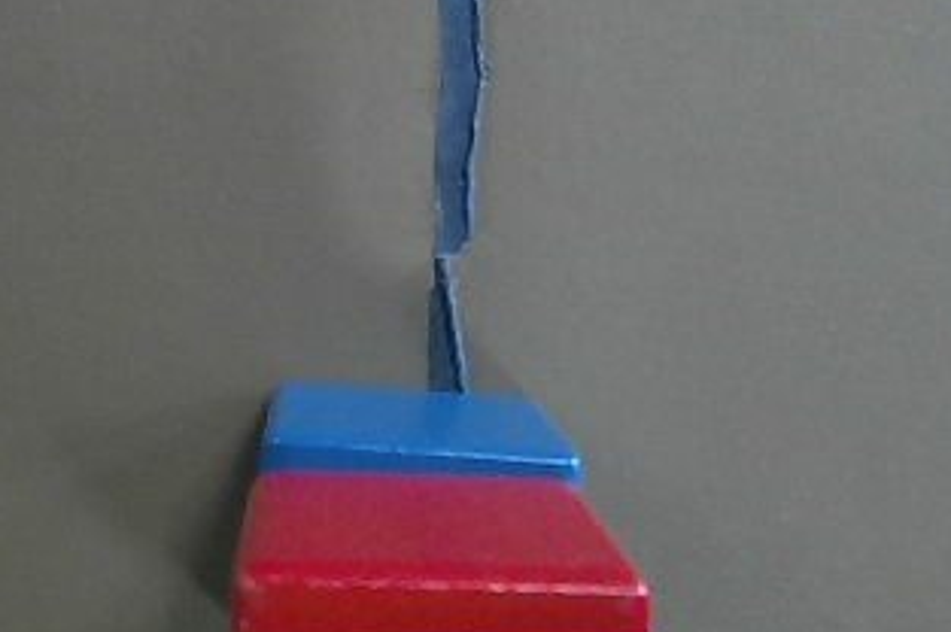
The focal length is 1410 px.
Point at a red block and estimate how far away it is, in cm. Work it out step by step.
Position in the image: (347, 557)
Edge pixels: (237, 561), (623, 555)
Span in pixels = √((623 − 237)² + (561 − 555)²) = 386 px
Real span ≈ 4.9 cm
Depth = focal length × real span / span in pixels = 1410 × 4.9 / 386 = 17.9 cm
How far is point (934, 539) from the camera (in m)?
0.274
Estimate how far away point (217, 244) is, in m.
0.266
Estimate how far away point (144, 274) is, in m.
0.266
